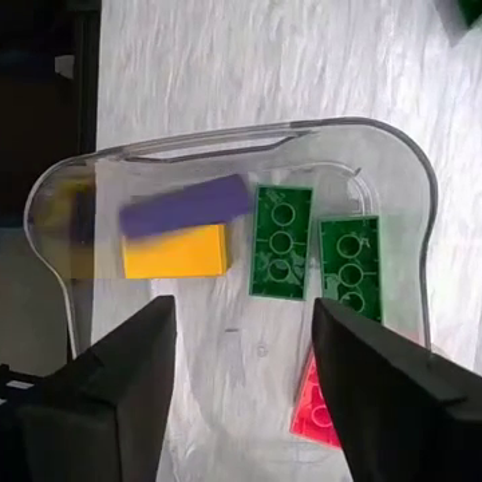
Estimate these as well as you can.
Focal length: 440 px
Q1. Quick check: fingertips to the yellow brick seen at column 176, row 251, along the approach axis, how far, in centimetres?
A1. 14.1 cm.

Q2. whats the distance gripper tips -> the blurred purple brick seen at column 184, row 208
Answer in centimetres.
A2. 14.2 cm.

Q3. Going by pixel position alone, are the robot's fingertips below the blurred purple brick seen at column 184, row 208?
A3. Yes.

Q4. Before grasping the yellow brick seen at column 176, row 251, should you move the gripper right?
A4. No.

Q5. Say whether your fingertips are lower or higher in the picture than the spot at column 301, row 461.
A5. Higher.

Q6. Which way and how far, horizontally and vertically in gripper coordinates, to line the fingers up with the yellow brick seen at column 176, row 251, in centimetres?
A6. Left: 2.8 cm, then down: 3.9 cm.

